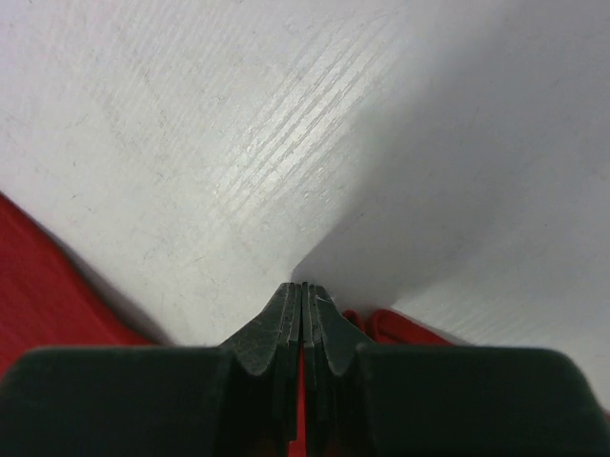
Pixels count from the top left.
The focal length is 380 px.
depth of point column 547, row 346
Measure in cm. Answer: 13.6
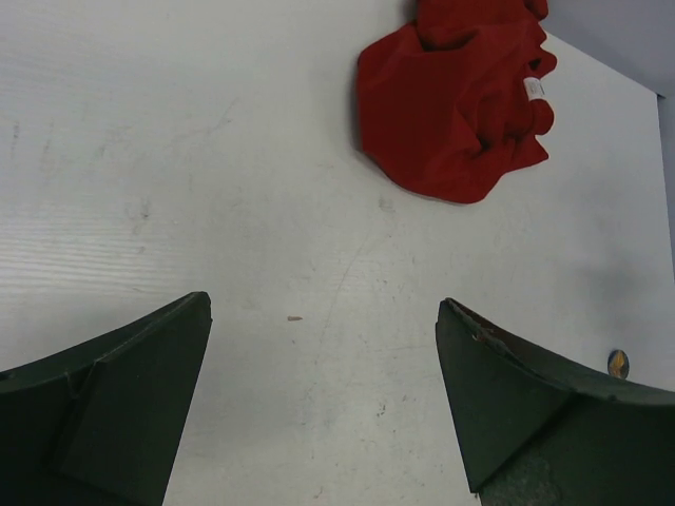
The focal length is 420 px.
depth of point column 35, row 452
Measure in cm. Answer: 6.5
